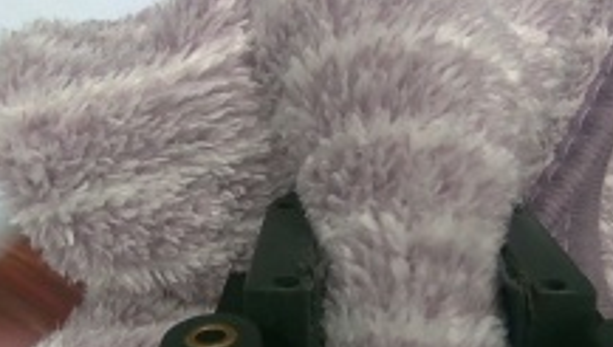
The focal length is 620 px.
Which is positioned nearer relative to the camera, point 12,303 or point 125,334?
point 125,334

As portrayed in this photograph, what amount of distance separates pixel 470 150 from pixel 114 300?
0.054m

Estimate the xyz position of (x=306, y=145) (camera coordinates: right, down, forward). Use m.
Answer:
(0.000, -0.004, 0.082)

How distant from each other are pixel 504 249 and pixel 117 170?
0.053m

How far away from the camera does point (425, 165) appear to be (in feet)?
0.248

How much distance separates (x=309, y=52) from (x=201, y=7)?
18mm

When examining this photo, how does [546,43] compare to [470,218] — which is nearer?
[470,218]

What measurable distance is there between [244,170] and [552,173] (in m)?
0.051

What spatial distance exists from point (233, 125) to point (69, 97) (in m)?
0.022

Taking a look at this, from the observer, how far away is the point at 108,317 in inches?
3.47

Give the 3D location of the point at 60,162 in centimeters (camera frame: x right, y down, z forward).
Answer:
(-3.3, -0.1, 8.4)

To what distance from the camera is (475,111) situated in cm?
7.7

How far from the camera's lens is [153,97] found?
0.085 m

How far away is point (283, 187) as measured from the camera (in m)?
0.089

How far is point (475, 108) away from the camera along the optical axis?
0.077m

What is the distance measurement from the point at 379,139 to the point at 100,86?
0.127ft

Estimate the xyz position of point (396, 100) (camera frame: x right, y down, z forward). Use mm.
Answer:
(11, -9, 78)

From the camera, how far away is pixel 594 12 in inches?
4.03

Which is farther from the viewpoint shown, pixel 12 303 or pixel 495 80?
pixel 12 303

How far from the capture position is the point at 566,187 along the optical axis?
99 mm

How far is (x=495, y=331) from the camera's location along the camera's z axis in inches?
2.85
